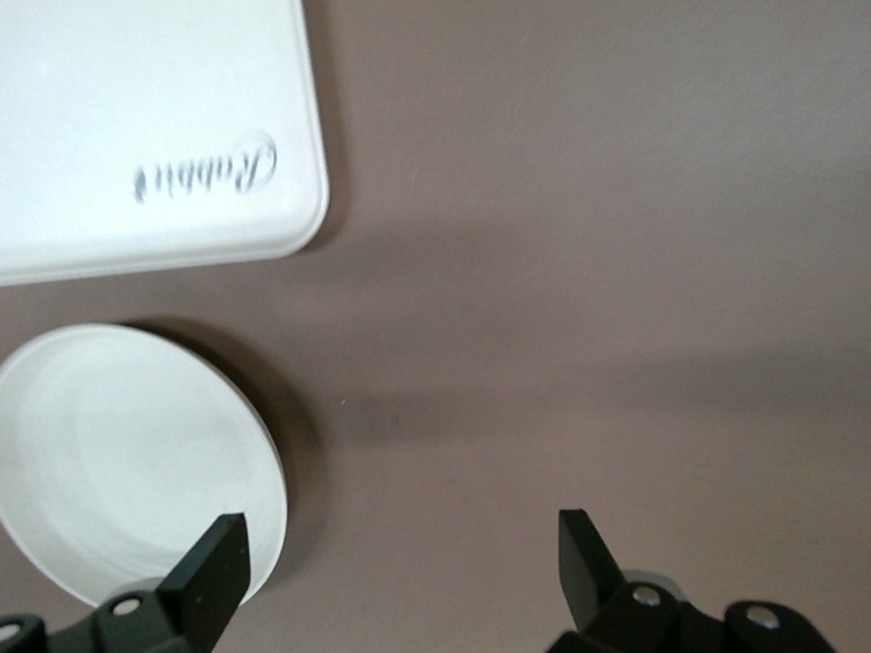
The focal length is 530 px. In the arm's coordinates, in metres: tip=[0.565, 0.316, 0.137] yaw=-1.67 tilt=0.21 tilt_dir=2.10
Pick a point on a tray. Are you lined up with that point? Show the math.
Tray: pixel (138, 123)
Spot straight below the gripper: (459, 376)
Offset right in the image ≈ -0.175 m
Offset up in the image ≈ 0.138 m
Image right, in the arm's axes = (cos(yaw), sin(yaw)) = (cos(-1.67), sin(-1.67)) = (-0.099, -0.995)
Image up, in the arm's axes = (-sin(yaw), cos(yaw)) = (0.995, -0.099)
Move = offset right × image right + offset up × image up = -0.175 × (-0.099, -0.995) + 0.138 × (0.995, -0.099) = (0.155, 0.160) m
New position = tip + move = (0.565, 0.316) + (0.155, 0.160) = (0.720, 0.476) m
Length of the move = √(0.155² + 0.160²) = 0.223 m
Lined up (within 0.02 m)? 0.223 ≥ 0.02, so no
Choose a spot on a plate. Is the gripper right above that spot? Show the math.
Plate: pixel (124, 464)
Spot straight below the gripper: (459, 376)
Offset right in the image ≈ -0.220 m
Offset up in the image ≈ -0.070 m
Image right, in the arm's axes = (cos(yaw), sin(yaw)) = (cos(-1.67), sin(-1.67)) = (-0.099, -0.995)
Image up, in the arm's axes = (-sin(yaw), cos(yaw)) = (0.995, -0.099)
Move = offset right × image right + offset up × image up = -0.220 × (-0.099, -0.995) + (-0.070) × (0.995, -0.099) = (-0.048, 0.226) m
New position = tip + move = (0.565, 0.316) + (-0.048, 0.226) = (0.517, 0.542) m
Length of the move = √((-0.048)² + 0.226²) = 0.231 m
Lined up (within 0.02 m)? 0.231 ≥ 0.02, so no
